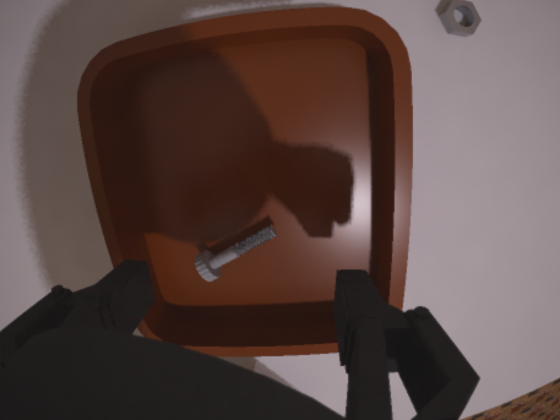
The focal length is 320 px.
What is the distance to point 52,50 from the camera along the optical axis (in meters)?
0.128

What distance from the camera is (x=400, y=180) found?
4.48 inches

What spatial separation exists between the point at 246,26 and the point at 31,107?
13.5 centimetres

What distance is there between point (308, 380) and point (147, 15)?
226 millimetres

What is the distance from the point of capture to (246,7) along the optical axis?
0.121 meters

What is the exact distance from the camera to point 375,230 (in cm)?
14.8

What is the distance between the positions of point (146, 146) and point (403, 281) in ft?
0.429

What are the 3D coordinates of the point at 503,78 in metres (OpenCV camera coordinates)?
(0.107, -0.066, 0.121)

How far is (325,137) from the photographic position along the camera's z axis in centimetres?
13.5

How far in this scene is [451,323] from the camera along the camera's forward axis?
0.550 ft

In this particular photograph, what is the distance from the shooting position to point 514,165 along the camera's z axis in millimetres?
134

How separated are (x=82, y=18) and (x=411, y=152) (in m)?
0.168

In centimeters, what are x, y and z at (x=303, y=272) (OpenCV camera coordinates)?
(1.1, 3.1, 15.7)

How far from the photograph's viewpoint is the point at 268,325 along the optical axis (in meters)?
0.159
